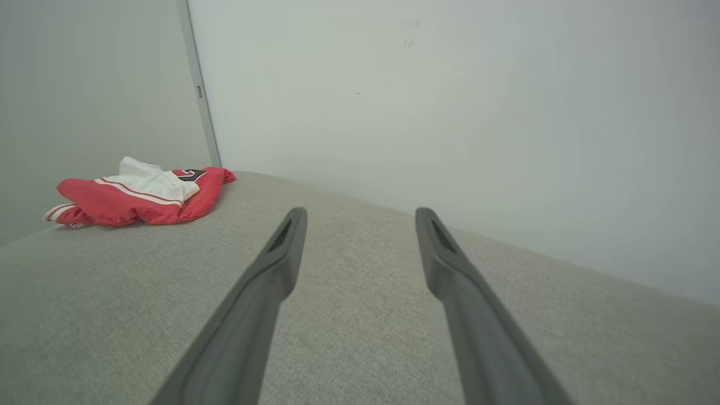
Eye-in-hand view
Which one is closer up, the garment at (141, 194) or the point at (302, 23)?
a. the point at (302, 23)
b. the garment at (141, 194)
b

